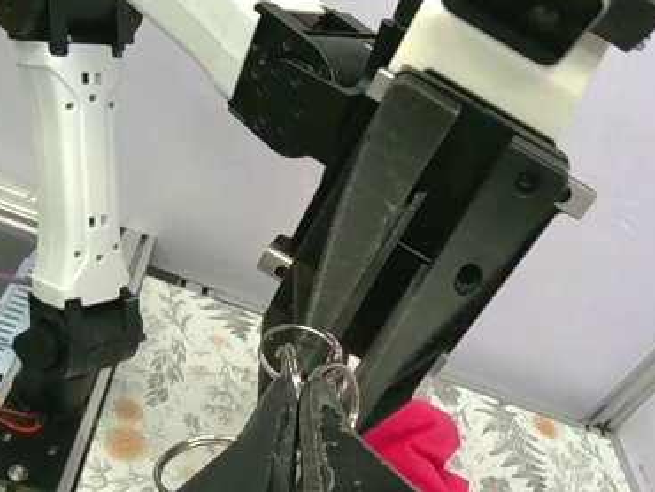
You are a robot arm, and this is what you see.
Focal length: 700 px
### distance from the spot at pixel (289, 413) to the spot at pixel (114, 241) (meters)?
About 0.457 m.

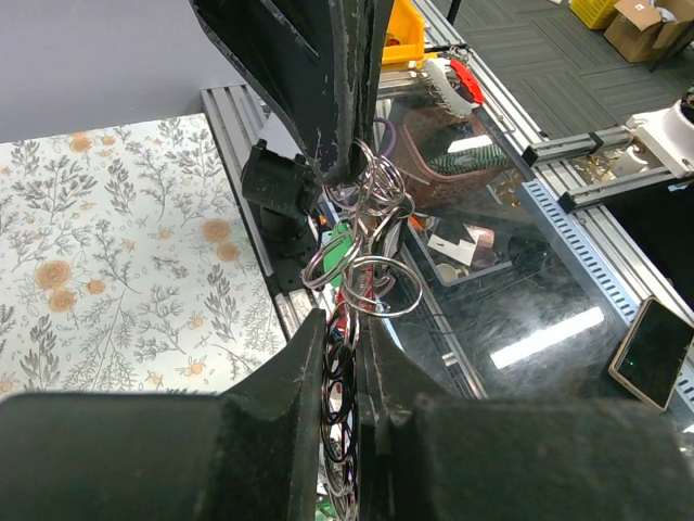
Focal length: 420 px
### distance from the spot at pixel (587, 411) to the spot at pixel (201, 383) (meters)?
About 0.498 m.

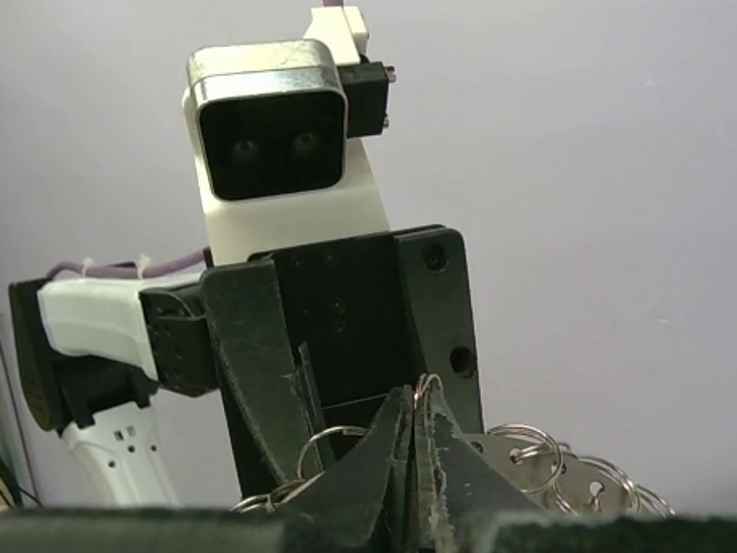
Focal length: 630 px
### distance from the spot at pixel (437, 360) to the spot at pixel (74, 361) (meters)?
About 0.406 m.

